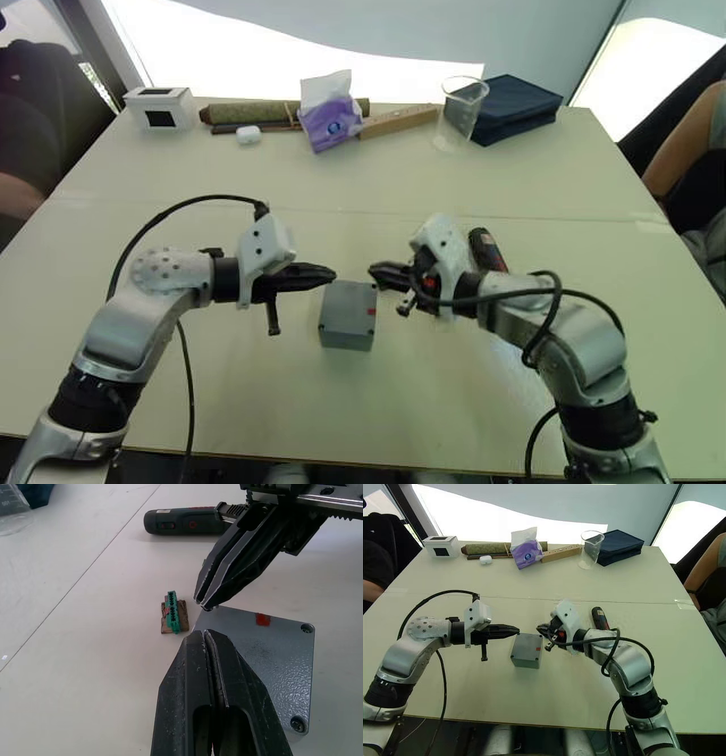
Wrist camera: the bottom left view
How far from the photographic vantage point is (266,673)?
12.9 centimetres

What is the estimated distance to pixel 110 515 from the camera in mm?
379

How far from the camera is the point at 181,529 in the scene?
0.966 ft

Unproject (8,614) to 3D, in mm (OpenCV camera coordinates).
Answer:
(-201, -6, 258)

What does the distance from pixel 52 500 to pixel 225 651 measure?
0.54 meters

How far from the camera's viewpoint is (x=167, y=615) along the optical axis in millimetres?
197

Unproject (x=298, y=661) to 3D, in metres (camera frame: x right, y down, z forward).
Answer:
(0.071, 0.024, 0.131)

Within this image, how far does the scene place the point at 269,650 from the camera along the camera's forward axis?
0.448ft

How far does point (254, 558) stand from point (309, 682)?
77 millimetres

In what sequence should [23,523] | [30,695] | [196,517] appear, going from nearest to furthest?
[30,695], [196,517], [23,523]

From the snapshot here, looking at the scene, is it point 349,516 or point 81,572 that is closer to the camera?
point 349,516

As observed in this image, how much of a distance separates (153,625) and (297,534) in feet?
0.45

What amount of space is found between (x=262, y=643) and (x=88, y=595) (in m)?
0.20

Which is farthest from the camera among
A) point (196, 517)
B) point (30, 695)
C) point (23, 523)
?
point (23, 523)

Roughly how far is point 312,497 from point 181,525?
0.634ft

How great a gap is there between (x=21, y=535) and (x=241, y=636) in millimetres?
427

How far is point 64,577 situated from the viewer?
286mm

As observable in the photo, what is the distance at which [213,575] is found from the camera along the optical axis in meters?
0.14

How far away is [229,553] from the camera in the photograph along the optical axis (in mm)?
134

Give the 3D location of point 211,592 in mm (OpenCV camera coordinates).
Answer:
(19, -17, 138)

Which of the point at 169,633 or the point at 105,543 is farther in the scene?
the point at 105,543

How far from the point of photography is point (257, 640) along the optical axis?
14.0cm

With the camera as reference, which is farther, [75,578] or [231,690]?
[75,578]
